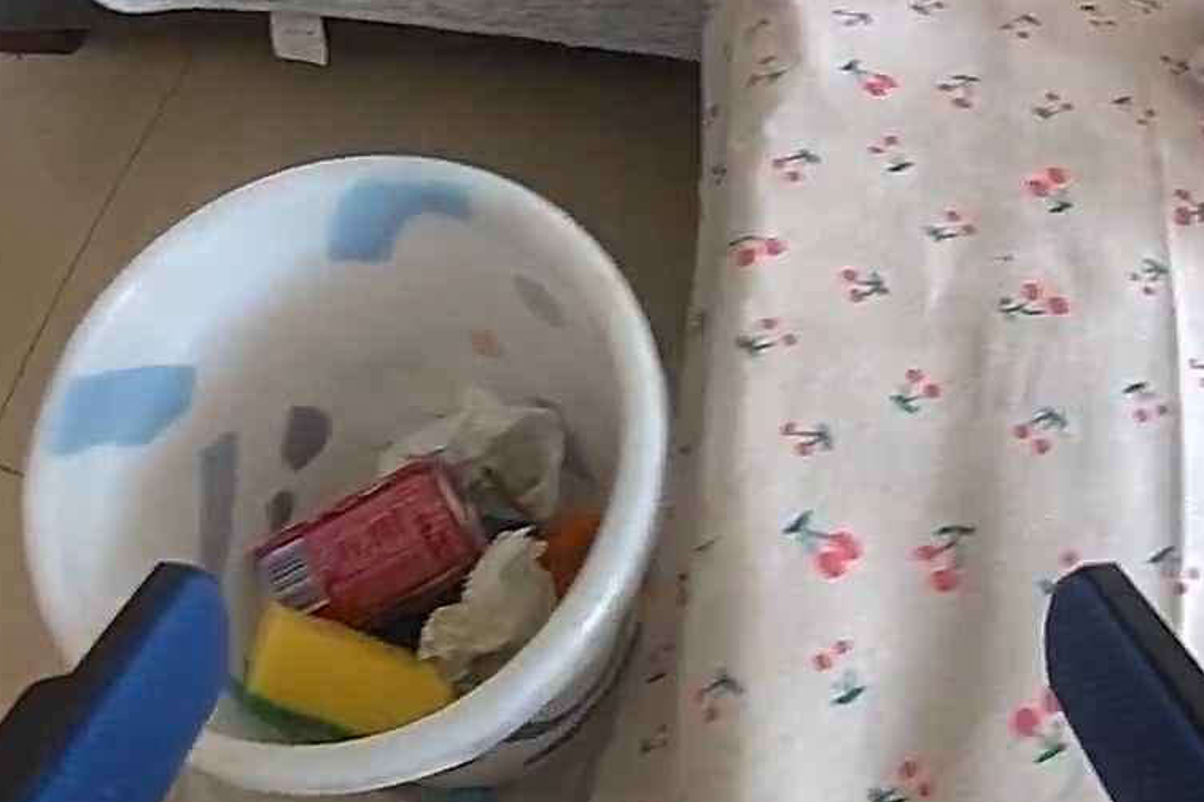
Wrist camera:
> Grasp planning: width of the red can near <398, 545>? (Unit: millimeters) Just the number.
47
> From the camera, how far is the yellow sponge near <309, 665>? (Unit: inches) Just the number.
10.6
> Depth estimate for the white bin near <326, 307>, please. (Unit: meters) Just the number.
0.335
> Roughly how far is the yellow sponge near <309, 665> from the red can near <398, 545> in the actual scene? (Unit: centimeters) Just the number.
8.2
